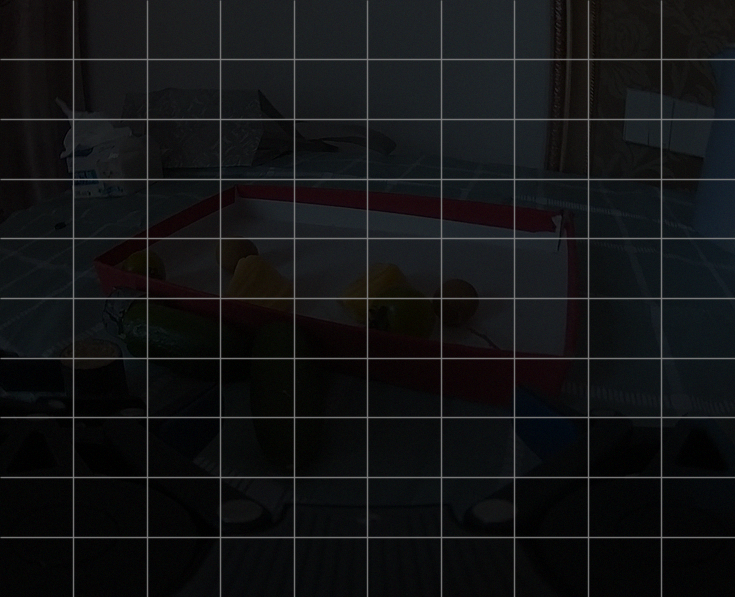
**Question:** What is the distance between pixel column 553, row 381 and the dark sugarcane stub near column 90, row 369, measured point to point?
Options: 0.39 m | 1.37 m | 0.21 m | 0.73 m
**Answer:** 0.21 m

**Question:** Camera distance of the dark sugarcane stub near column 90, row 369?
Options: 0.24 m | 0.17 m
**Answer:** 0.17 m

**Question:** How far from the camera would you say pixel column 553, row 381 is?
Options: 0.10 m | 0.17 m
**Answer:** 0.17 m

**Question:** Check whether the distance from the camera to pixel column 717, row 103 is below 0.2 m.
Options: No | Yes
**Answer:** No

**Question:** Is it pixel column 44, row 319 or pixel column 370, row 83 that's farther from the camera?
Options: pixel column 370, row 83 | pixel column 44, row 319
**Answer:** pixel column 370, row 83

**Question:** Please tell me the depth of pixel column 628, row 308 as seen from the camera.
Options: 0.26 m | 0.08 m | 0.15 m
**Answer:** 0.26 m

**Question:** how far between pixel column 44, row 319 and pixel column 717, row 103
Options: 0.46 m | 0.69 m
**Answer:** 0.69 m

